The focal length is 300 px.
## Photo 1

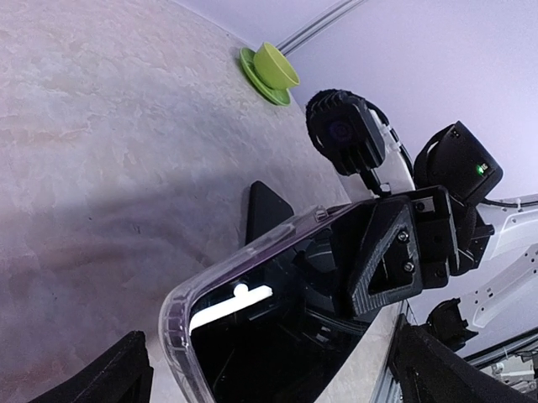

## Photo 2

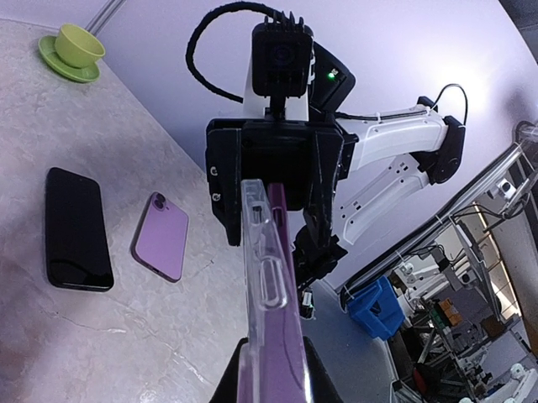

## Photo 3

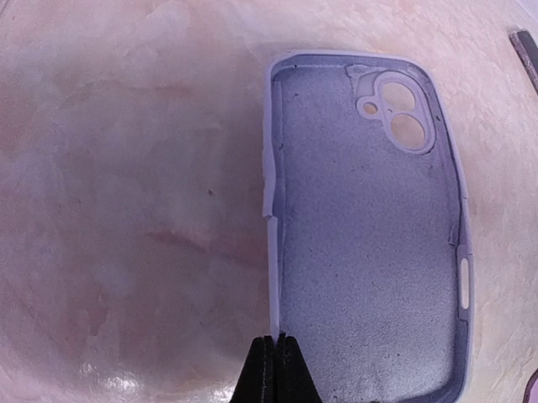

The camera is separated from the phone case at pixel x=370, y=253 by 9.8 centimetres.
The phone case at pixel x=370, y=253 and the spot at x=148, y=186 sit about 8.9 centimetres from each other.
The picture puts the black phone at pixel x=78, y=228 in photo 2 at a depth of 26.3 centimetres.
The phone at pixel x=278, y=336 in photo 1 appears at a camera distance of 9.6 centimetres.
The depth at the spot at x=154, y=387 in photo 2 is 21.9 centimetres.
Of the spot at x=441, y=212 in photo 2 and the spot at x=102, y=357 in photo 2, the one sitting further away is the spot at x=441, y=212 in photo 2.
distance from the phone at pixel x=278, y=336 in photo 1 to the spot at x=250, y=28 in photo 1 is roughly 73.1 centimetres
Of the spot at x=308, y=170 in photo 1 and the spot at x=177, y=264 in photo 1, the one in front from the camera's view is the spot at x=177, y=264 in photo 1.
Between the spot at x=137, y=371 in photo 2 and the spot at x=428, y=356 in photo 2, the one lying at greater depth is the spot at x=428, y=356 in photo 2.
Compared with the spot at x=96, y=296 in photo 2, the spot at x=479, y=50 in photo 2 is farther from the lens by 32.2 centimetres.
